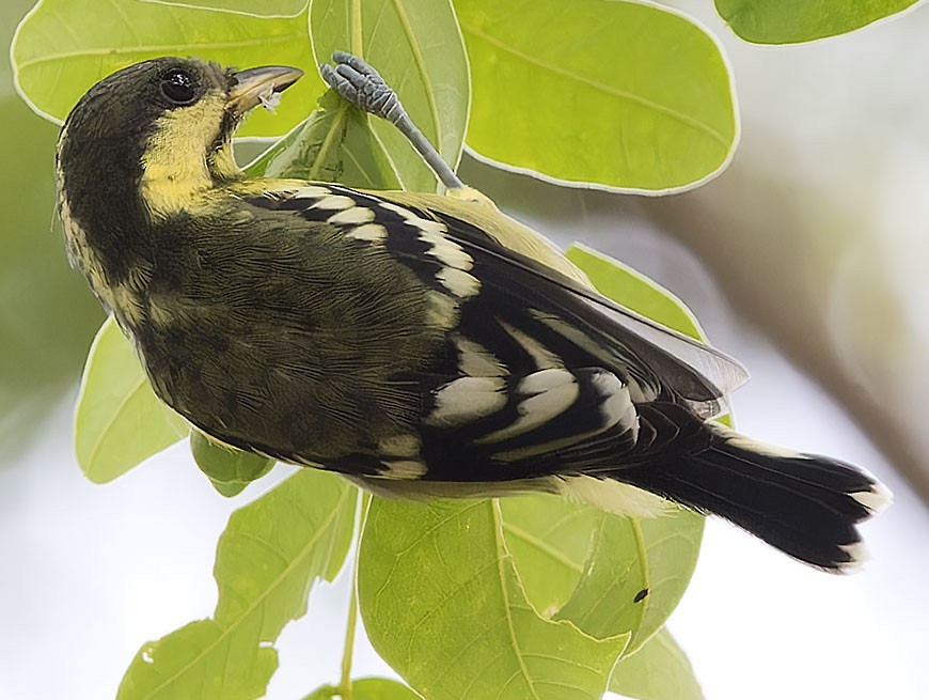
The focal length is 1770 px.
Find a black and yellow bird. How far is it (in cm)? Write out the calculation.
Position in the image: (404, 331)
Endpoints: (58, 165), (859, 537)
Apparent size = sqrt((859 - 58)**2 + (537 - 165)**2) = 883 px
True size ~ 11.8 cm
Distance from the camera = focal length * true size / apparent size = 1770 * 11.8 / 883 = 23.7 cm
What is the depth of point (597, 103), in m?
0.29
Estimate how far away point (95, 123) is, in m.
0.25
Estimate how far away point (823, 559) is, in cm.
23.2
